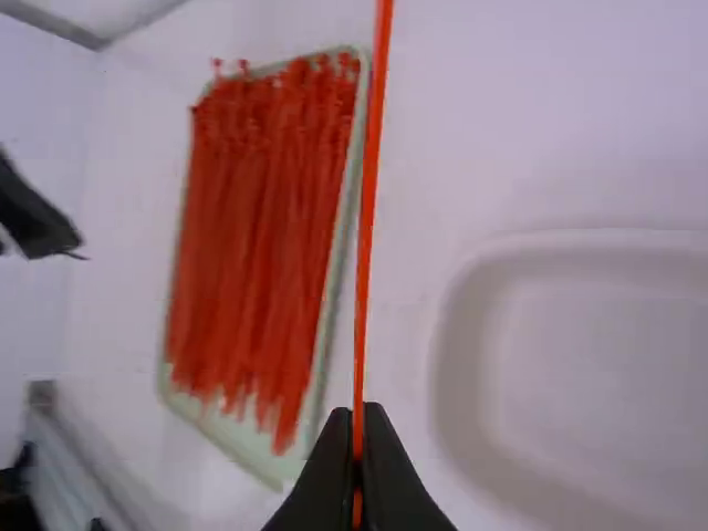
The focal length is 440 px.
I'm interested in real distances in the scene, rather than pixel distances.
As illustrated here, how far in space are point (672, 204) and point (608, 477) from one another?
139mm

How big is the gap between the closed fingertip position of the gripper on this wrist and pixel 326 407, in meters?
0.265

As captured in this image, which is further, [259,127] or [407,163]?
[259,127]

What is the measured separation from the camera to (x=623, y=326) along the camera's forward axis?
0.217 m

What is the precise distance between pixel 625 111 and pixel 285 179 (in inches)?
10.19

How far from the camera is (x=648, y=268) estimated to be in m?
0.204

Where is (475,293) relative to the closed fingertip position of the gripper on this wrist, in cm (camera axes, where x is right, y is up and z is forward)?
(6.8, 2.2, 15.5)

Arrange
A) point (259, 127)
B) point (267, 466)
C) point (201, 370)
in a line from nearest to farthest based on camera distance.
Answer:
1. point (267, 466)
2. point (259, 127)
3. point (201, 370)

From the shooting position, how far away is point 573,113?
24.3 centimetres

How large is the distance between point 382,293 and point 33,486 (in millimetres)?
756

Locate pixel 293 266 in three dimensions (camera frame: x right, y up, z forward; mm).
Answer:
(-53, 4, 374)

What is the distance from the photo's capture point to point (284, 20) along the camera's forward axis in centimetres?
42.8

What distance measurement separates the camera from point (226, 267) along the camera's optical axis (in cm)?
43.9

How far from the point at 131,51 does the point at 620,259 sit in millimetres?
761

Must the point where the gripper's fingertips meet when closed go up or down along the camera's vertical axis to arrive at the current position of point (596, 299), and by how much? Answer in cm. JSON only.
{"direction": "up", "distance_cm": 2.0}

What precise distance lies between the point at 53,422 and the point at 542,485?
2.642 feet

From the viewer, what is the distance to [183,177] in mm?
536

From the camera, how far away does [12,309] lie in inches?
29.59

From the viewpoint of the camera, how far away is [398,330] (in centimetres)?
30.9

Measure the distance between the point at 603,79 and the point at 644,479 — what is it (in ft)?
0.679

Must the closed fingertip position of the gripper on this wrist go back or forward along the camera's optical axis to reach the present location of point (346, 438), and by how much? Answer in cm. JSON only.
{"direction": "back", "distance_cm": 1.9}

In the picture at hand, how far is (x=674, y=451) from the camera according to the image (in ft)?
0.653

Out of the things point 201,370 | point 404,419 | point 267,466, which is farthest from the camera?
point 201,370

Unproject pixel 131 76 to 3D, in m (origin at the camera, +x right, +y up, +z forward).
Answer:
(-0.352, 0.304, 0.674)

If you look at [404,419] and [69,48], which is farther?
[69,48]

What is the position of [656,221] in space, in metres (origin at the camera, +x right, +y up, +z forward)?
(0.149, 0.024, 0.213)
